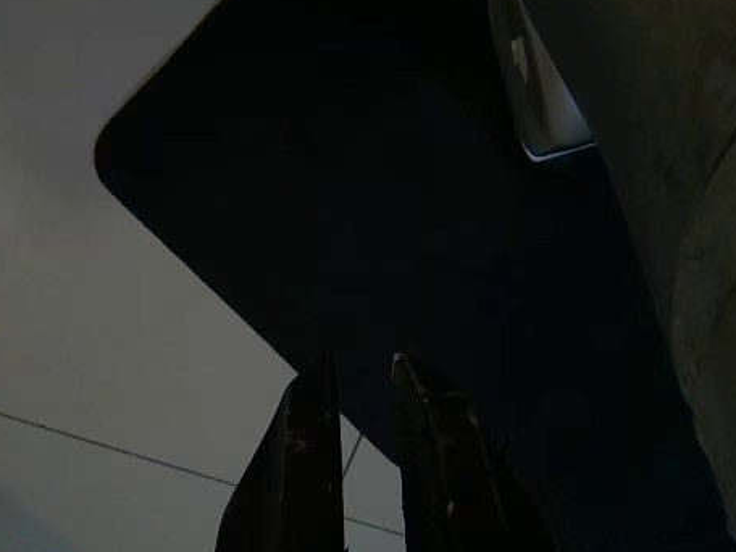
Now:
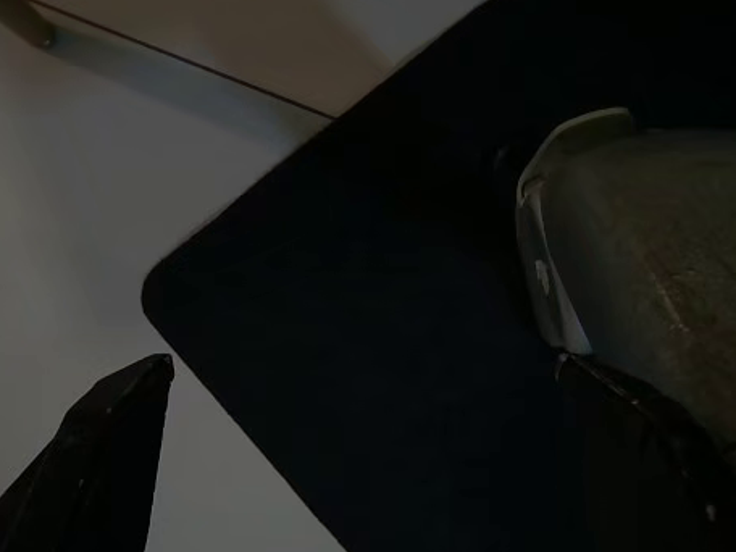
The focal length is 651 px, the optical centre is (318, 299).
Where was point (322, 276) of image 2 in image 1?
[286, 120]
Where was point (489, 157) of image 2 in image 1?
out of view
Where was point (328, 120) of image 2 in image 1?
out of view
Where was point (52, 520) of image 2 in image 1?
on the gripper
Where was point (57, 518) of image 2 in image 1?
on the gripper
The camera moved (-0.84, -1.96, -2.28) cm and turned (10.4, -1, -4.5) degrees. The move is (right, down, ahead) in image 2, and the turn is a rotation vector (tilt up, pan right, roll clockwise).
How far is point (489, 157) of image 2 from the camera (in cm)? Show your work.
In image 1: out of view, so can't triangulate
Depth ≈ 36.8 cm
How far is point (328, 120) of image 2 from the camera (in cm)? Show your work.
In image 1: out of view, so can't triangulate
Depth ≈ 37.8 cm
